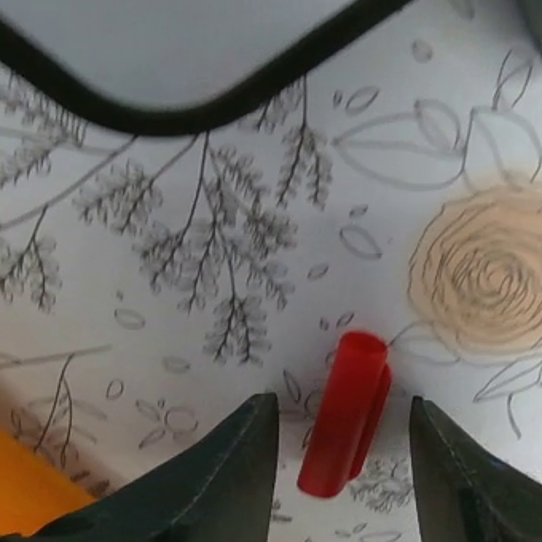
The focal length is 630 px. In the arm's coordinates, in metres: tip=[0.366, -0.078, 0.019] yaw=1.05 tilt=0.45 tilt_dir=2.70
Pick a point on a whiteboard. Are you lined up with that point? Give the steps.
Whiteboard: at (161, 27)
Where the gripper would land: (343, 411)
Gap right in the picture ≈ -0.024 m
Gap up in the picture ≈ 0.082 m
Picture right, in the arm's axes = (cos(yaw), sin(yaw)) = (cos(1.05), sin(1.05)) = (0.498, 0.867)
Picture up, in the arm's axes = (-sin(yaw), cos(yaw)) = (-0.867, 0.498)
Move = gap right * picture right + gap up * picture up = -0.024 * (0.498, 0.867) + 0.082 * (-0.867, 0.498) = (-0.083, 0.020) m
New position = tip + move = (0.366, -0.078) + (-0.083, 0.020) = (0.283, -0.058) m
Distance to move = sqrt((-0.083)^2 + 0.020^2) = 0.085 m
Lined up (within 0.02 m)? 0.085 >= 0.02, so no
